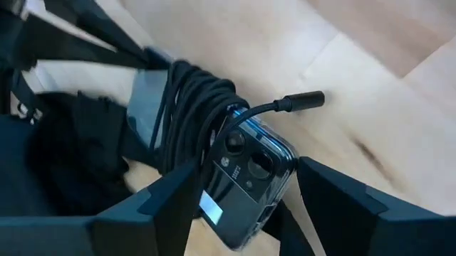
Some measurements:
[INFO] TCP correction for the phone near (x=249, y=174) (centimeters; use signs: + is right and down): (0.0, 0.6)
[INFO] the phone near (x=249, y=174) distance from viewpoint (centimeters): 11.6
